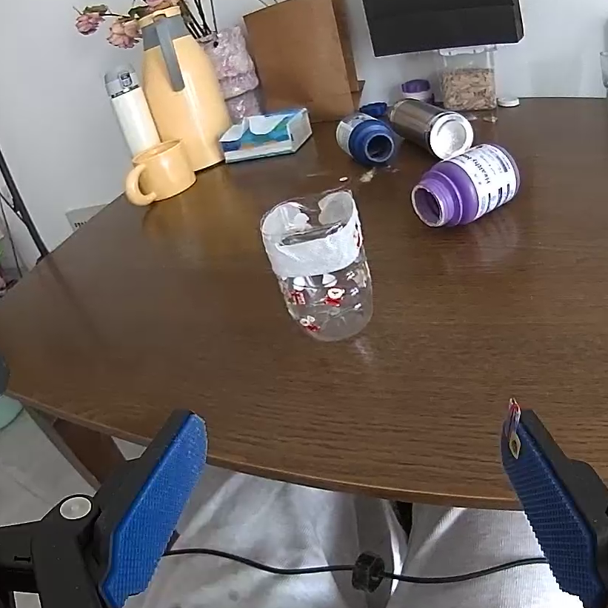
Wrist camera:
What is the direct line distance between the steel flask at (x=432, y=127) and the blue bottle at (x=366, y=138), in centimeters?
8.1 centimeters
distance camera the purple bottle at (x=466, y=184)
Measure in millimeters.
The depth is 377 millimeters.
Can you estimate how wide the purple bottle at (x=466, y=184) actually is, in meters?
It measures about 0.059 meters.
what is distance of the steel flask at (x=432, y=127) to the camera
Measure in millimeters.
The camera is 521 millimeters from the steel flask at (x=432, y=127).
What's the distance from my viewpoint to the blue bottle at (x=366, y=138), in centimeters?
That's 53.9 centimeters.
